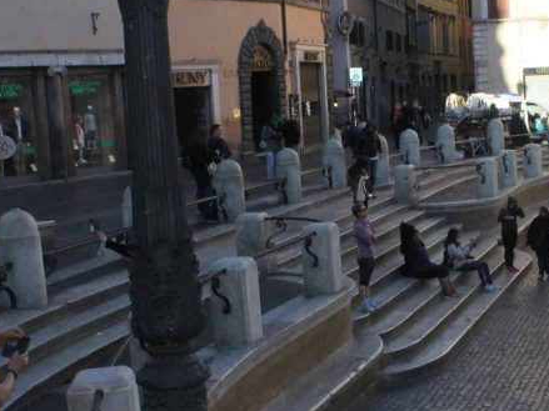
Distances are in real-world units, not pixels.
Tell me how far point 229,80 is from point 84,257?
1741cm

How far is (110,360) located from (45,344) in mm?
604

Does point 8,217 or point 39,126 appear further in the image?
point 39,126

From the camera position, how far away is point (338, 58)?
143ft

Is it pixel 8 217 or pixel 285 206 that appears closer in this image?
pixel 8 217

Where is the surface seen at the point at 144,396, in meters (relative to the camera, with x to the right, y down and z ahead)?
(-0.52, 0.77, 4.78)

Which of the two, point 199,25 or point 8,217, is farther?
point 199,25

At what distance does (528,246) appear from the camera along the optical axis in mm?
23672

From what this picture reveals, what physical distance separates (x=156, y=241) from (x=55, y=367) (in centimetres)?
614

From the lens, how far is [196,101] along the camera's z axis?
101 ft

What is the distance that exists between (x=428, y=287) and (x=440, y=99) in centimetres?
5267

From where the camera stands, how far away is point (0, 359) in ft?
32.9

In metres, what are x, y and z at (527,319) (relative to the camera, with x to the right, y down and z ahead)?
(3.70, 1.67, 16.90)

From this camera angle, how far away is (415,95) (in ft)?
200

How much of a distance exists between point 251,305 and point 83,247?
4806mm

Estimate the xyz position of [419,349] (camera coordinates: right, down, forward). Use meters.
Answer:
(1.80, 1.79, 14.45)

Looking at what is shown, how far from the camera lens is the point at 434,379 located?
1371 centimetres

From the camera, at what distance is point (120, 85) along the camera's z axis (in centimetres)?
2631

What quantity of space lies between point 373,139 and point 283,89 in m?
9.93

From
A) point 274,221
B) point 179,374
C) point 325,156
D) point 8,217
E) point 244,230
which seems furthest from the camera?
point 325,156

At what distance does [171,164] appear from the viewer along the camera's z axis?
15.8ft

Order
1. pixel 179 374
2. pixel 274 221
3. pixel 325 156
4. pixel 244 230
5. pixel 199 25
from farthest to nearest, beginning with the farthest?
1. pixel 199 25
2. pixel 325 156
3. pixel 274 221
4. pixel 244 230
5. pixel 179 374

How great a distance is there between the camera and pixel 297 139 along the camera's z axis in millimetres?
26201
